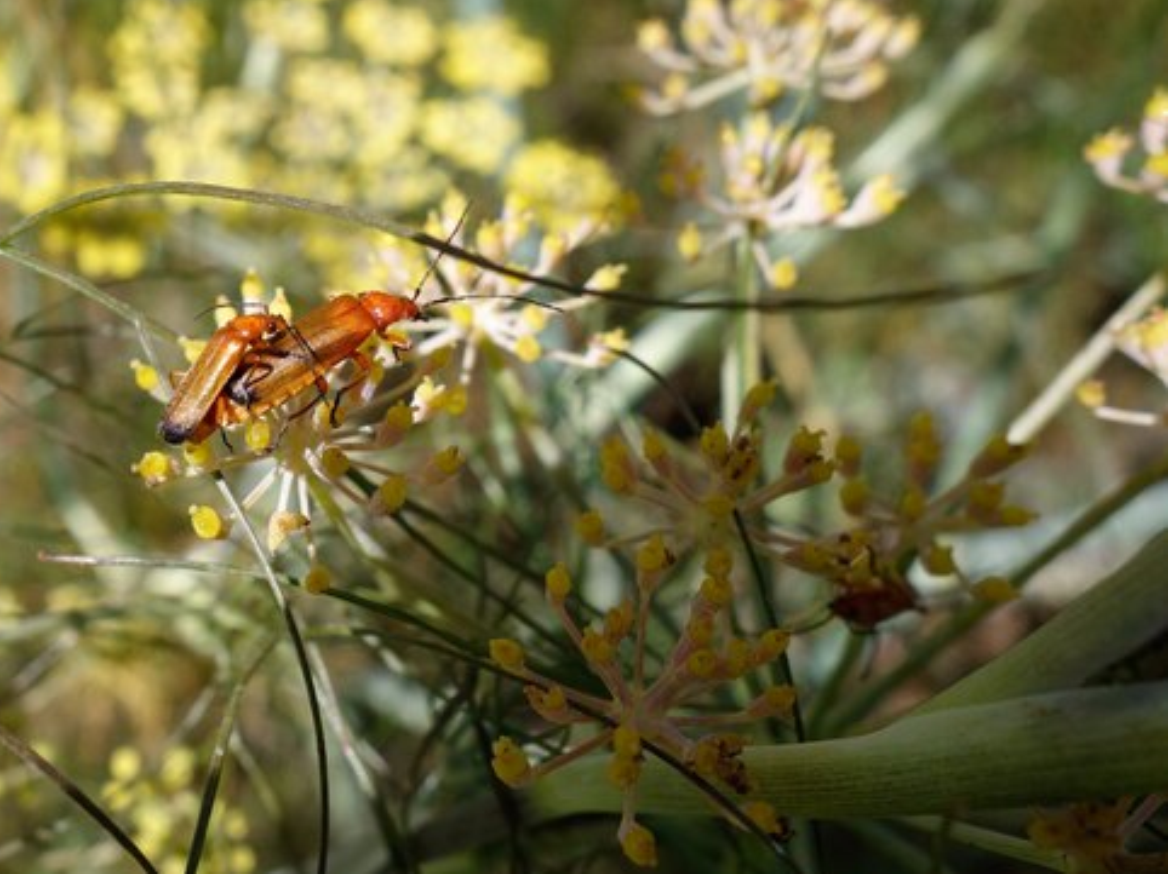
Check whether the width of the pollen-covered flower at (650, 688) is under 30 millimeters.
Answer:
Yep.
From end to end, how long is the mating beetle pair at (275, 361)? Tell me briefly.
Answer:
End to end, the mating beetle pair at (275, 361) spans about 11 millimeters.
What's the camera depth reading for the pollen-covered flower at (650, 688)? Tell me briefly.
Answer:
From the lens, the pollen-covered flower at (650, 688) is about 86 millimeters away.
